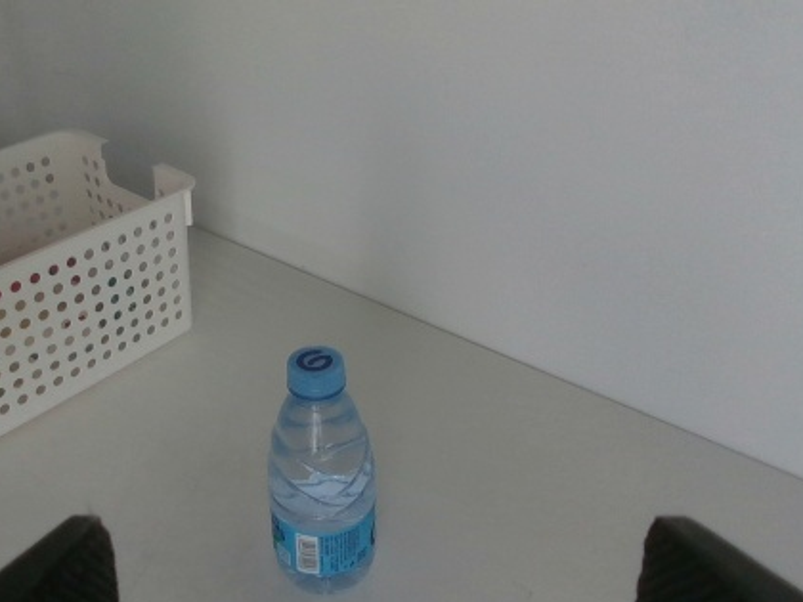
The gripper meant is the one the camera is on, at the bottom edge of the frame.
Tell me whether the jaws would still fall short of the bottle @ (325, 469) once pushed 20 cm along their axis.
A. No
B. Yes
B. Yes
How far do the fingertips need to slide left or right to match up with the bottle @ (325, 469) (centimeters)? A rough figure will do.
1 cm left
